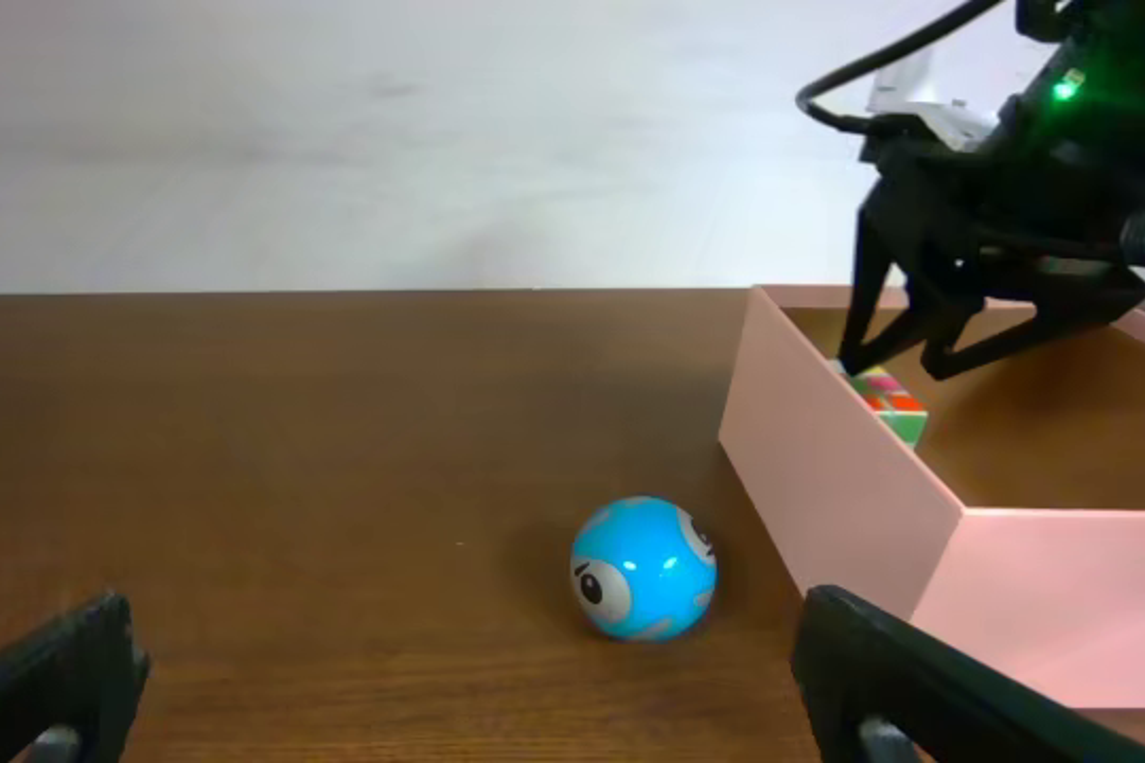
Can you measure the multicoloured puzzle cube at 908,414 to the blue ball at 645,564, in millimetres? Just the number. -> 180
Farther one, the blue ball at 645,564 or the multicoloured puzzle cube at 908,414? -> multicoloured puzzle cube
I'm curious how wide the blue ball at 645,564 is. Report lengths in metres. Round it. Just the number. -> 0.06
